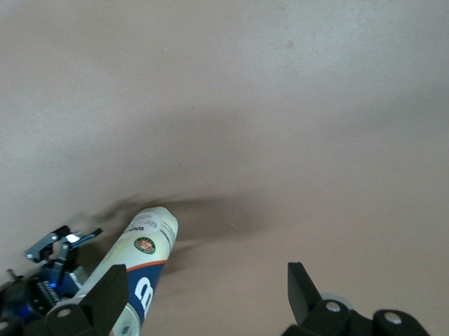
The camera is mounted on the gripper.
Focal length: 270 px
**Question:** Does reaching the can at pixel [144, 276] mean moving the hand left or right?
**Answer:** In the photo, the can at pixel [144, 276] is found to the left of the gripper.

**Question:** remaining fingertip advance to the can at pixel [144, 276]?
**Answer:** The approach-axis offset between the TCP and the can at pixel [144, 276] is 12.9 centimetres.

**Question:** In the wrist camera's image, what's the vertical gap between the can at pixel [144, 276] and the gripper's pointing direction?
**Answer:** The TCP, moving up or down in the tool frame to center on the can at pixel [144, 276], needs to go 7.6 centimetres down.

